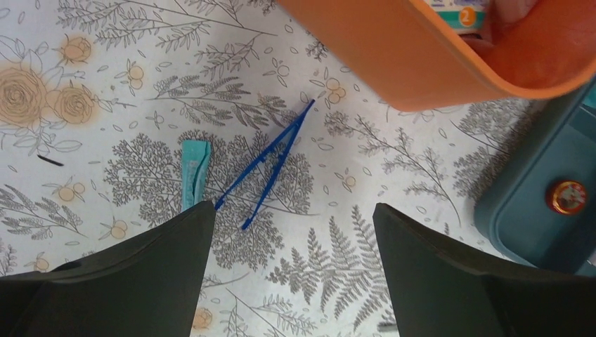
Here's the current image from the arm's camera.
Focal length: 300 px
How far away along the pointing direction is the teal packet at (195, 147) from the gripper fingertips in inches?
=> 2.9
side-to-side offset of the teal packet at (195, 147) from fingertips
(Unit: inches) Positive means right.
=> -2.9
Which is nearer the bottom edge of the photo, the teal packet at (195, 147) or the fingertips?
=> the fingertips
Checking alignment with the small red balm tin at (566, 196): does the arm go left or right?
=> right
